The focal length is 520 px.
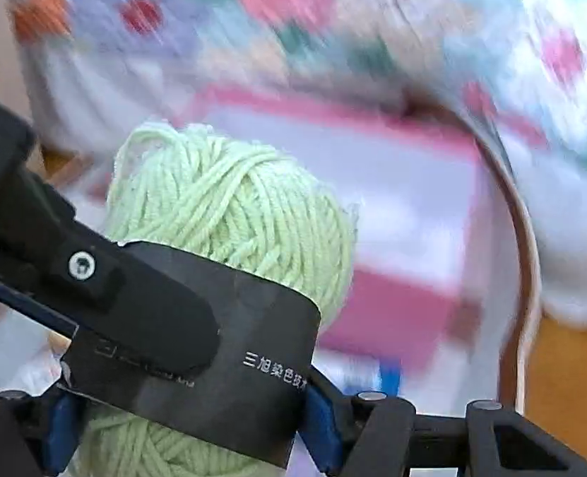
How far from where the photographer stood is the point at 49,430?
0.085 m

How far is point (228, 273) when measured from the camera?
108mm

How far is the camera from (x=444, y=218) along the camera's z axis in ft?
1.710

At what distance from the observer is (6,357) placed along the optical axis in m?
0.374

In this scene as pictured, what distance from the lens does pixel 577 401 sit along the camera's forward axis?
1.311ft

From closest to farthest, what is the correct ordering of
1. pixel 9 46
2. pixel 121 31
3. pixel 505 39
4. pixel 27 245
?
pixel 27 245
pixel 505 39
pixel 9 46
pixel 121 31

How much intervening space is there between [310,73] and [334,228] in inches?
18.11

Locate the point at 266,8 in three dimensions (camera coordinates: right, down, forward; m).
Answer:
(-0.021, -0.249, 0.535)

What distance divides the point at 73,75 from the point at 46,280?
557mm

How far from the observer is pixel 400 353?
0.382 metres

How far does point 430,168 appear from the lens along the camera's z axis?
495mm

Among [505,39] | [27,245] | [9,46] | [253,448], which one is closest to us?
[27,245]

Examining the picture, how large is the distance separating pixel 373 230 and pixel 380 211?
1.03 inches

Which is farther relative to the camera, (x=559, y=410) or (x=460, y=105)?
(x=460, y=105)

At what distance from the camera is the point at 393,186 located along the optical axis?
523 millimetres

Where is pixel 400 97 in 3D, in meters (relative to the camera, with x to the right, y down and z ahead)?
(0.117, -0.149, 0.541)

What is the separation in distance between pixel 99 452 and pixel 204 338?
3.7cm

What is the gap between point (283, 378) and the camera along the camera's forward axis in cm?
10.9

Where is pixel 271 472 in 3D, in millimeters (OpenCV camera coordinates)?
(-3, 52, 110)

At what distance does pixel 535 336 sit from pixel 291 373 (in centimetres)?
41.4

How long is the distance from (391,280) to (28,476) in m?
0.298

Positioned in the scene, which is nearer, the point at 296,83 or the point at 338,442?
the point at 338,442

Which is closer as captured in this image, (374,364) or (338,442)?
(338,442)
